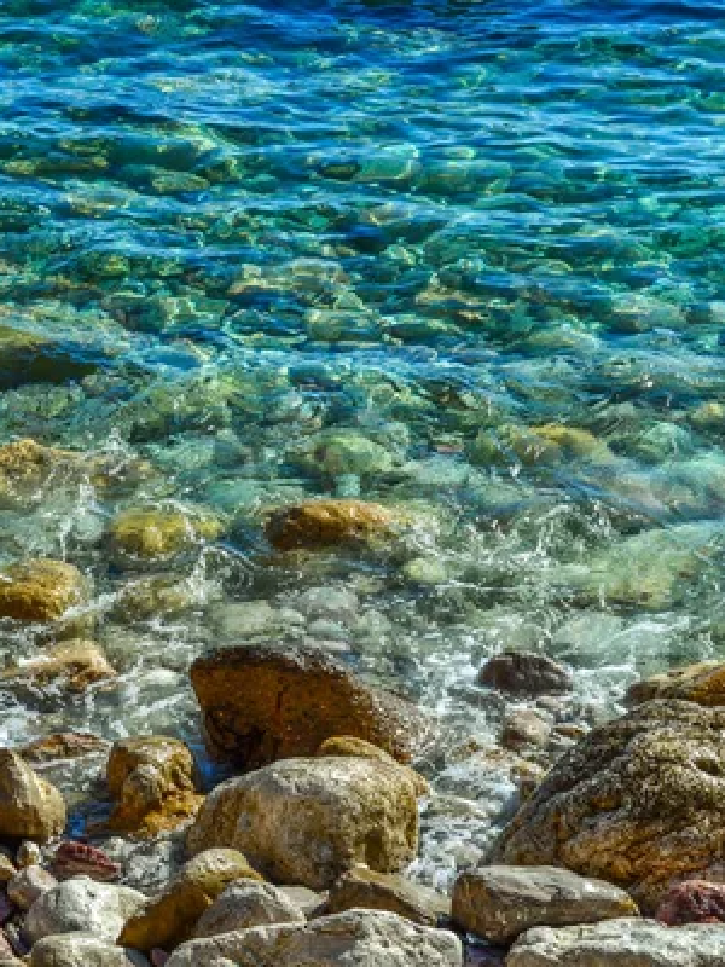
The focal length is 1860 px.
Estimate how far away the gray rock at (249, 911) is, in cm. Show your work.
Edge pixels: (193, 932), (304, 912)
Real size ≈ 37.6 cm
Apparent size = √((304 − 193)² + (932 − 912)²) = 113 px
Distance from the camera = focal length × real size / apparent size = 1860 × 37.6 / 113 = 618.9 cm
